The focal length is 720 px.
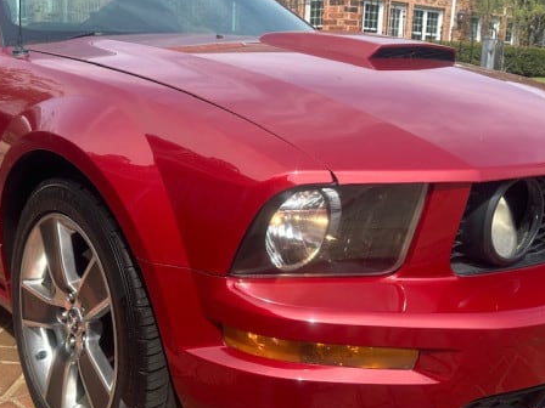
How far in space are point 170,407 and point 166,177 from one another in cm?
57

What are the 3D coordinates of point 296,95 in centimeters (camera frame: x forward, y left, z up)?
(177, -6, 27)

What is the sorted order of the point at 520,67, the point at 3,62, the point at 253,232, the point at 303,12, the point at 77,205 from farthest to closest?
the point at 520,67
the point at 303,12
the point at 3,62
the point at 77,205
the point at 253,232

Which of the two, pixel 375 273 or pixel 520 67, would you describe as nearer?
pixel 375 273

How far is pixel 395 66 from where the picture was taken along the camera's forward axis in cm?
224

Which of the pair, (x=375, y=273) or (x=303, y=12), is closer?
(x=375, y=273)

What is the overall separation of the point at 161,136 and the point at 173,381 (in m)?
0.57

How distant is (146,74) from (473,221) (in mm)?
935

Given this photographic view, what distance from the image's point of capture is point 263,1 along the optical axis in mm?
3464

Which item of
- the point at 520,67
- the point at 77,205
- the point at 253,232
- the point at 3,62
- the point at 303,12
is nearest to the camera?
the point at 253,232

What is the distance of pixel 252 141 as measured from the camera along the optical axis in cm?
153

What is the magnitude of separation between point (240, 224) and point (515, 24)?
96.2 ft

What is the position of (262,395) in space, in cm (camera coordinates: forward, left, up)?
(150, 2, -40)

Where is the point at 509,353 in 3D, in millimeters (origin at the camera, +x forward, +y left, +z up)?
(1532, -502, -318)

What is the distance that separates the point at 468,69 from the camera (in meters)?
2.46

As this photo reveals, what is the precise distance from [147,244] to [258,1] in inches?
82.7

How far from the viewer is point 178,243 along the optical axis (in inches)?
61.9

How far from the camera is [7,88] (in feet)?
7.28

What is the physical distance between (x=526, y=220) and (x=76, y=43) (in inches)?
62.4

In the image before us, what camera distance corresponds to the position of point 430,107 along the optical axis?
181cm

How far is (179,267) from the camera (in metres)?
1.57

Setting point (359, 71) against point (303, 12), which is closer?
point (359, 71)

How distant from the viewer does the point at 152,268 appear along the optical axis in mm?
1617
